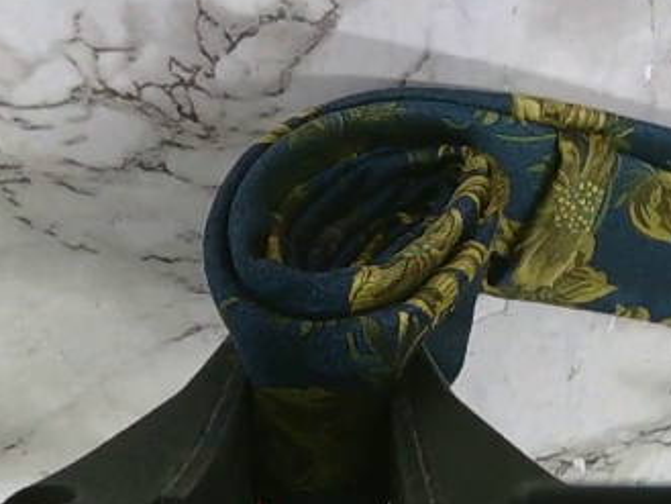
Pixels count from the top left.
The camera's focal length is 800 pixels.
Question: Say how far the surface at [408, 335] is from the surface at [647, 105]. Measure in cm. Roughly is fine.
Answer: 12 centimetres

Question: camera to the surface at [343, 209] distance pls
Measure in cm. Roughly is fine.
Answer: 15 centimetres

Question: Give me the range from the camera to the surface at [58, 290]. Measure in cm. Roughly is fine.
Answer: 19 centimetres

